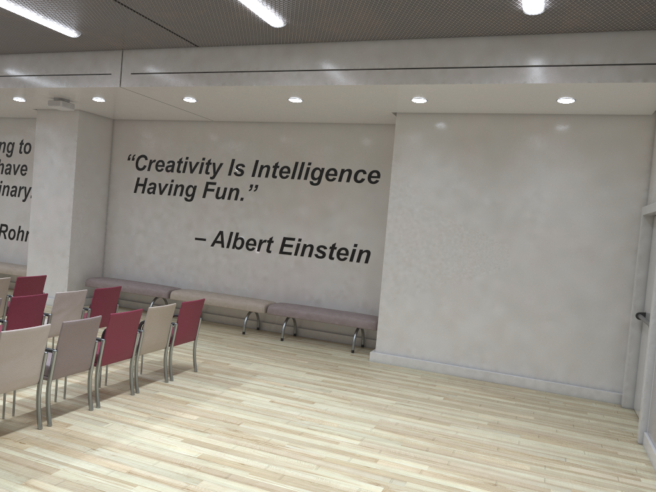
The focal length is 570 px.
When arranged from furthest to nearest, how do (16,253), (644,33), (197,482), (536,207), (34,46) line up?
(16,253), (34,46), (536,207), (644,33), (197,482)

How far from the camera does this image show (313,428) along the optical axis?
17.2 feet

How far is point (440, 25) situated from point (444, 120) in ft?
6.57

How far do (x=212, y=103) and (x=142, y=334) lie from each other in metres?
3.95

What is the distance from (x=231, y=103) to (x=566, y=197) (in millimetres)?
4756

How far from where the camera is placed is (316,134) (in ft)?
30.5

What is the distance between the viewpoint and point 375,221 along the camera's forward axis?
8.94 metres

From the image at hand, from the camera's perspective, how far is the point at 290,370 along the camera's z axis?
7171 mm

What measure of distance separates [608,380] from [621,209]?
2.11m

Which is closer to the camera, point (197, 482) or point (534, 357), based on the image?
point (197, 482)

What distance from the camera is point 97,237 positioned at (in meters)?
10.7

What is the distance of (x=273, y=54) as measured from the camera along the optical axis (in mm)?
6907

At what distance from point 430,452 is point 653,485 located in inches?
70.3

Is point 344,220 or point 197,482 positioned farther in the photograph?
point 344,220

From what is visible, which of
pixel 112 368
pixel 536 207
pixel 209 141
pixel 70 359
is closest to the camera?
pixel 70 359

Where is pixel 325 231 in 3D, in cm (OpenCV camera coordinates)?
(-5, -24, 924)

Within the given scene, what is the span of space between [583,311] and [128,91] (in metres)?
6.78

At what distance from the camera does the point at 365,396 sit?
6335mm

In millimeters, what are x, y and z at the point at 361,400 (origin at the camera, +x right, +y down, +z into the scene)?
(366, 1678, 6184)

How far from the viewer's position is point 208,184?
1003cm

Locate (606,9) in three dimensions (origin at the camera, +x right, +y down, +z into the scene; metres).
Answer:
(2.49, -2.11, 5.07)

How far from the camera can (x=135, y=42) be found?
24.0 feet

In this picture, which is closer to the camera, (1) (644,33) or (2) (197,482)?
(2) (197,482)
